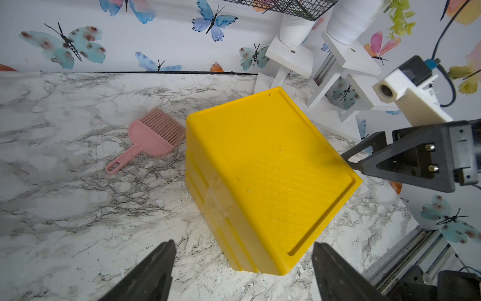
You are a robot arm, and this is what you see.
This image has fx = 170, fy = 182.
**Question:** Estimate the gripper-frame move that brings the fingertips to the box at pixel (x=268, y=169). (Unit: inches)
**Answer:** Move the gripper 1.3 in right, 1.0 in down and 4.7 in forward.

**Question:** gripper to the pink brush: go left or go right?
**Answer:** Confirmed: left.

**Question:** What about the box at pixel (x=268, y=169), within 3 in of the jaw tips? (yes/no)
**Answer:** No.

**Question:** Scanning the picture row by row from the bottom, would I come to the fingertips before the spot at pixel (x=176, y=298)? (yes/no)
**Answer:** No.

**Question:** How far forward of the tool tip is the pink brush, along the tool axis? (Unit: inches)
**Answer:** About 13.0 in, forward only.

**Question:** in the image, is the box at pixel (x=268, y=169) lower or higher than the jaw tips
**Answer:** The box at pixel (x=268, y=169) is higher in the image.

